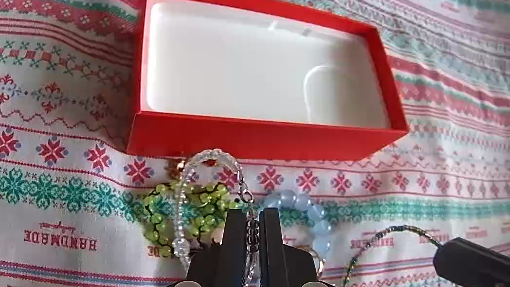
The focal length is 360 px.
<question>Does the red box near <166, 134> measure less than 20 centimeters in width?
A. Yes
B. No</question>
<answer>A.</answer>
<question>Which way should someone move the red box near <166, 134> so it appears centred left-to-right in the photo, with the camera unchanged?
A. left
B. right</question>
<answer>B.</answer>
